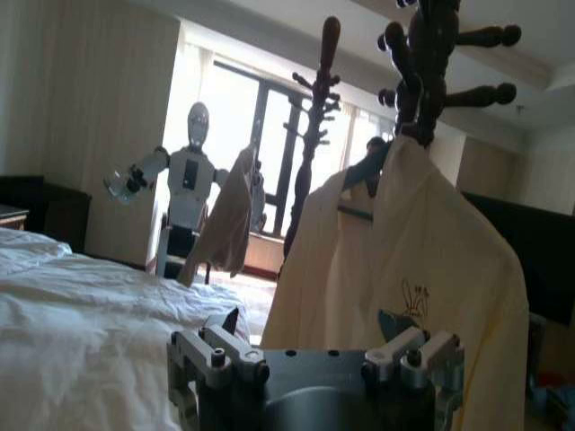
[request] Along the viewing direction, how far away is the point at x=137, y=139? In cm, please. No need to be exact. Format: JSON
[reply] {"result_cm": 329}
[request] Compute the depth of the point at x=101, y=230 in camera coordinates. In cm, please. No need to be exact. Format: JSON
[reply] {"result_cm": 322}
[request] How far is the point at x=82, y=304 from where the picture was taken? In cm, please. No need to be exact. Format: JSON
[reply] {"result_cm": 118}
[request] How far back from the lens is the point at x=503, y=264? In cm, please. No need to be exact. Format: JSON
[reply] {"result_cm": 39}
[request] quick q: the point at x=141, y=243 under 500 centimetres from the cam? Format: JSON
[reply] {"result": true}
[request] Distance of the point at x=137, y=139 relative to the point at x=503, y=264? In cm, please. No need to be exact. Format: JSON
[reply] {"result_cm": 362}
